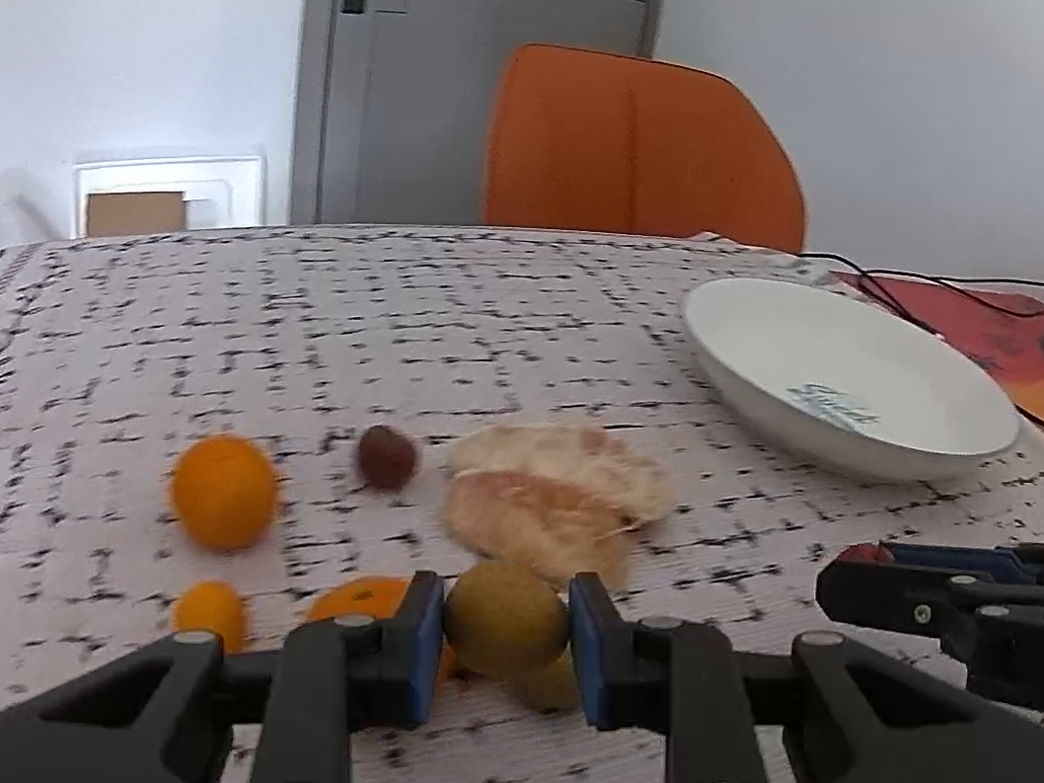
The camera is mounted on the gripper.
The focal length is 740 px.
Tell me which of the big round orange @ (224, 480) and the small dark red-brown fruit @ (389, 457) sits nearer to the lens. the big round orange
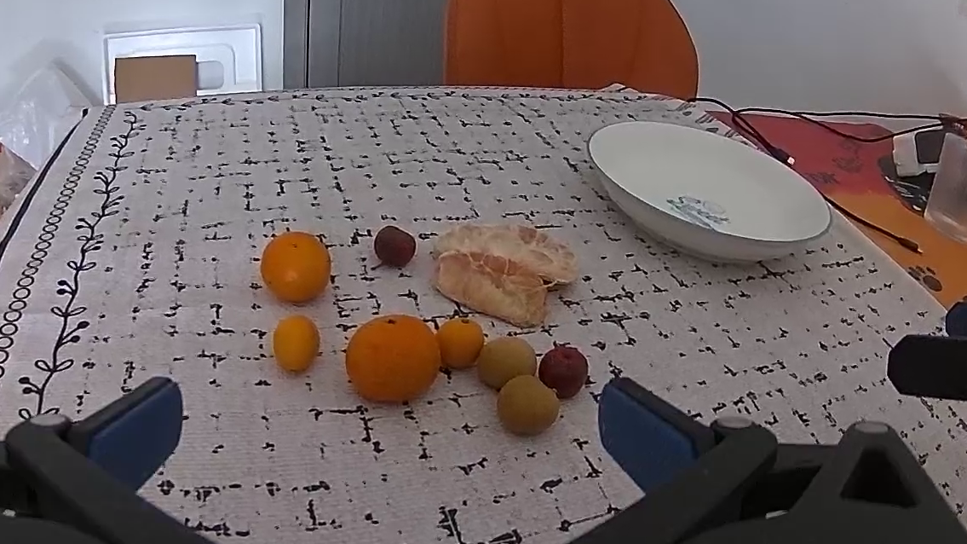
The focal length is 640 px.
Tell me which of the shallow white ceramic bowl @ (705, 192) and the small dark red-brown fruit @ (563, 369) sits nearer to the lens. the small dark red-brown fruit
